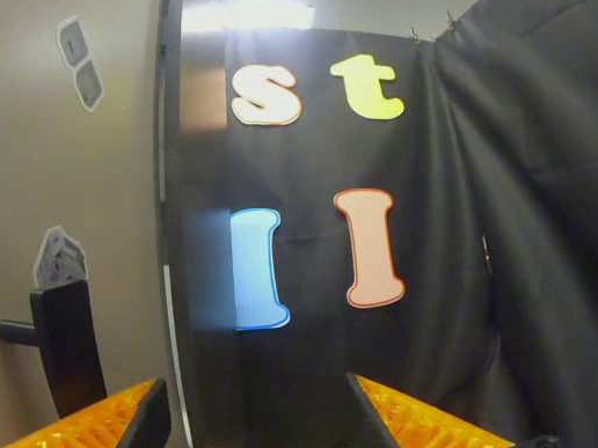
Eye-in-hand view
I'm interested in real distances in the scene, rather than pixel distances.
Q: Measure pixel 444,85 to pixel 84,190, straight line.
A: 1114 mm
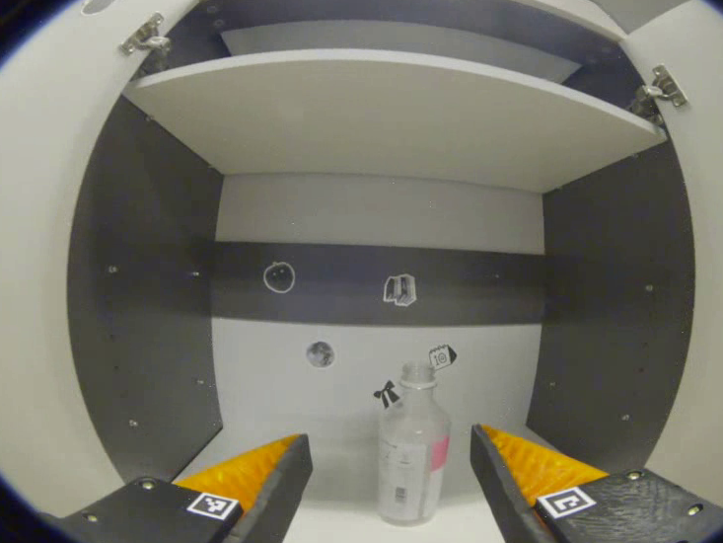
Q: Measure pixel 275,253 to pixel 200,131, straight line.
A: 214 mm
